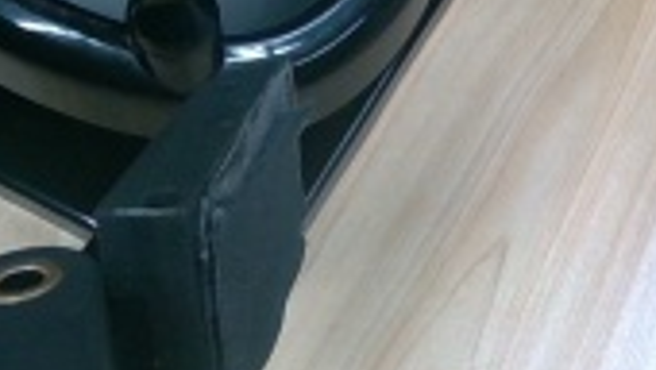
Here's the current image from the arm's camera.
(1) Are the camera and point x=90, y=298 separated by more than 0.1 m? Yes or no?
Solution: no
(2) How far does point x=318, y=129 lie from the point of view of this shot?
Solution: Estimated at 27.1 cm.
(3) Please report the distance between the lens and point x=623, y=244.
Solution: Looks like 26.0 cm.
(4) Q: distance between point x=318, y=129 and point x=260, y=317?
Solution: Estimated: 18.2 cm.
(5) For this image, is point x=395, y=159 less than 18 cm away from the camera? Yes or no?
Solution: no
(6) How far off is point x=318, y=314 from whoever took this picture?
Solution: It's 25.0 cm away.
